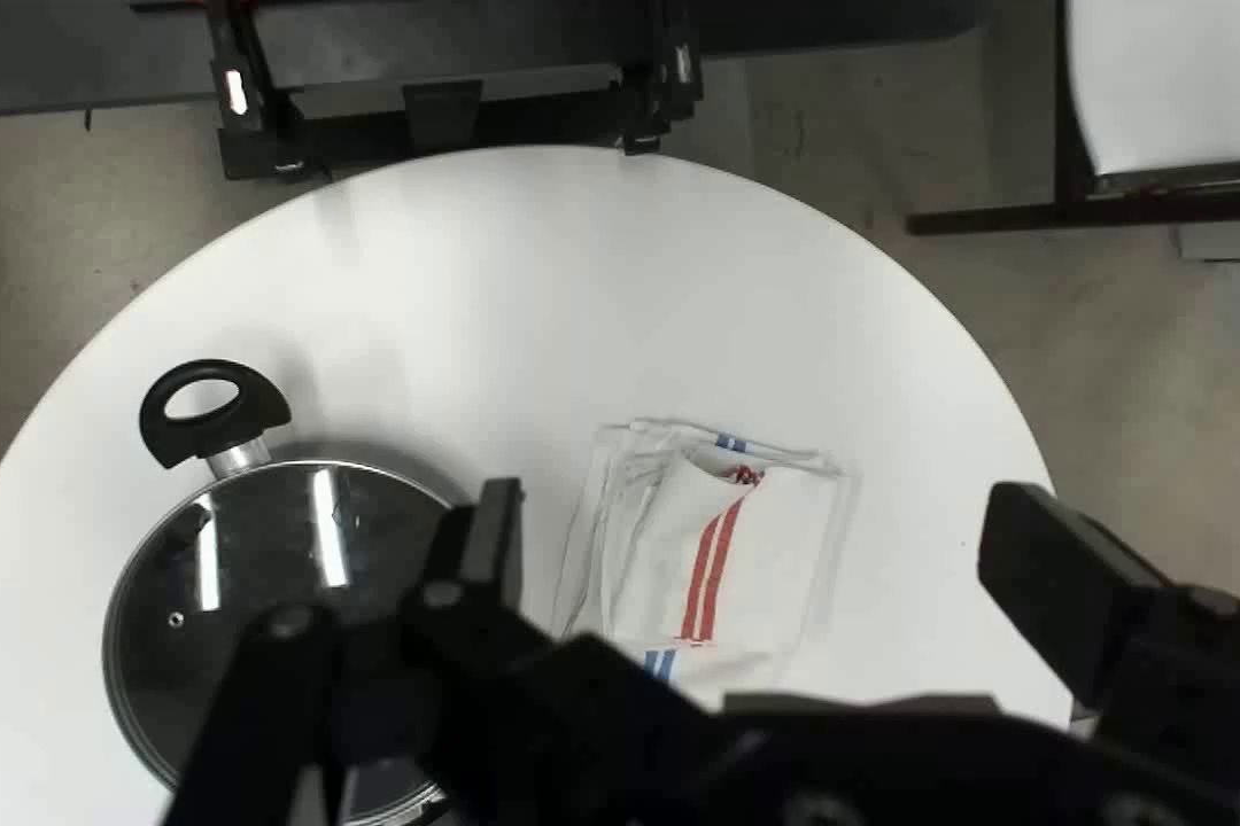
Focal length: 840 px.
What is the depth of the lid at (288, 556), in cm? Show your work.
Actual span ≈ 22.5 cm
Opposite edges: (110, 699), (390, 475)
Span in the image = √((390 - 110)² + (699 - 475)²) = 359 px
Distance = focal length × actual span / span in the image = 840 × 22.5 / 359 = 52.6 cm
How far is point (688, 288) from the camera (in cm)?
62.4
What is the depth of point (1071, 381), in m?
1.499
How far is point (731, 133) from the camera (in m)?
1.329
